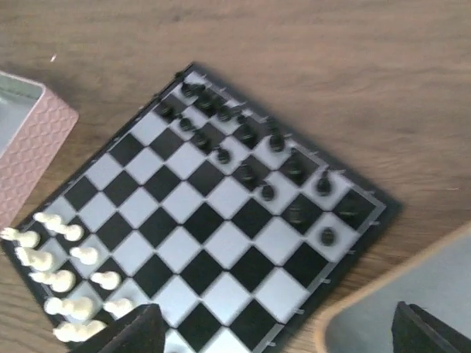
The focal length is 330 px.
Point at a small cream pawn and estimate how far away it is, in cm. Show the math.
Location: (88, 255)
Opposite edges: (72, 255), (97, 255)
Size in pixels = 97 − 72 = 25 px
Real size ≈ 2.2 cm
Depth = focal length × real size / size in pixels = 330 × 2.2 / 25 = 29.0 cm
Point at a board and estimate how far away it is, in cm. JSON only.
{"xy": [236, 267], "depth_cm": 28.4}
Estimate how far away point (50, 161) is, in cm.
38.3
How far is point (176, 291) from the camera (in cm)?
28.5
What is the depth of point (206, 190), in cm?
31.6
